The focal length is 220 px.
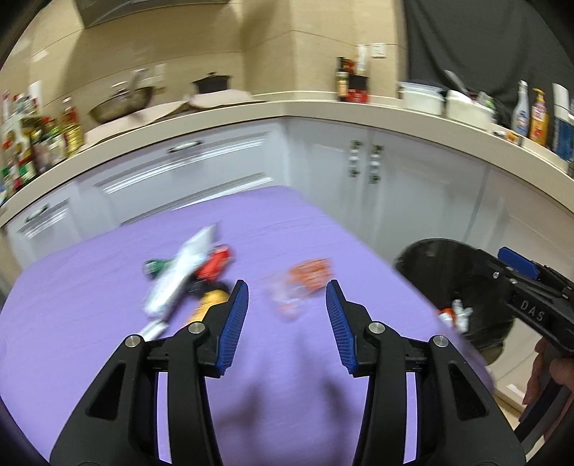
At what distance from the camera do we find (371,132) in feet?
1.82

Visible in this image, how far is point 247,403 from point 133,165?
27.95 inches

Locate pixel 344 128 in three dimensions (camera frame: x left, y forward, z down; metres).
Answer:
(-0.175, 0.621, -0.320)

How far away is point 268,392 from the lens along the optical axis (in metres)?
0.14

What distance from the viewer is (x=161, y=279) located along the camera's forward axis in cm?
20.7

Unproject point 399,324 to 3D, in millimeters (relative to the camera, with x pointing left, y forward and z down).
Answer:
(-109, 185, 92)

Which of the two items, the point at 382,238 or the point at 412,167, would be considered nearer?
the point at 412,167

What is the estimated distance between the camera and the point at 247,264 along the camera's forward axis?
27.2cm

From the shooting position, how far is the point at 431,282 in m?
0.41

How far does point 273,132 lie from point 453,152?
65.6cm

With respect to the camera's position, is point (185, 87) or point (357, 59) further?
point (185, 87)

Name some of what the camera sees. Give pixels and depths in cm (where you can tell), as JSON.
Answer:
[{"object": "beige counter", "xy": [323, 108], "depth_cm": 62.9}, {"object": "orange-printed clear wrapper", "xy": [305, 279]}, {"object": "red packet", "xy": [215, 265], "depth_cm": 24.4}, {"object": "purple-covered table", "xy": [108, 305], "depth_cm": 20.6}, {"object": "bin", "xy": [448, 272], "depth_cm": 40.1}, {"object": "silver-white wrapper", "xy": [183, 272], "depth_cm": 21.4}]

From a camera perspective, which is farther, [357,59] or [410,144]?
[357,59]

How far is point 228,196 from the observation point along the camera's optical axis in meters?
0.44

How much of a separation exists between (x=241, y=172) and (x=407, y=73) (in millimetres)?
1029

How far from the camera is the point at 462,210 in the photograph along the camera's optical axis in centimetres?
42.1

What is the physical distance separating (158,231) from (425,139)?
61.2 cm

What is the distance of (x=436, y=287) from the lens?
16.08 inches
